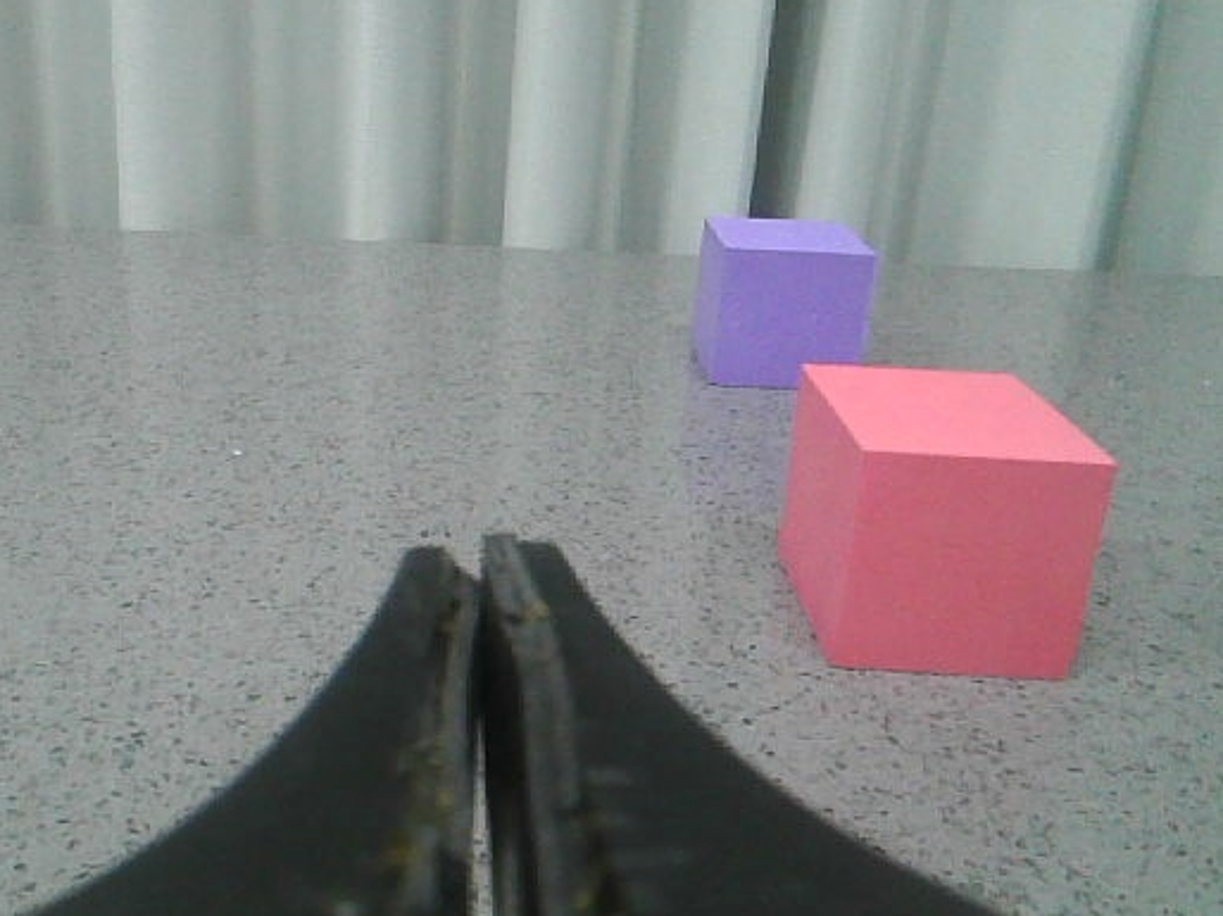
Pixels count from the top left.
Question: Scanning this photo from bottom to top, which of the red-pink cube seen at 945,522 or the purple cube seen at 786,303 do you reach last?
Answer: the purple cube

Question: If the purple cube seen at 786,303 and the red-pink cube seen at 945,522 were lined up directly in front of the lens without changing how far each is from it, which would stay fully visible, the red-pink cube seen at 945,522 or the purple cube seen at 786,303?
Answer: the red-pink cube

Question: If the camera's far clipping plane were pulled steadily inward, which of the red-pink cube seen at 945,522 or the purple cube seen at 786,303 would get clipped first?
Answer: the purple cube

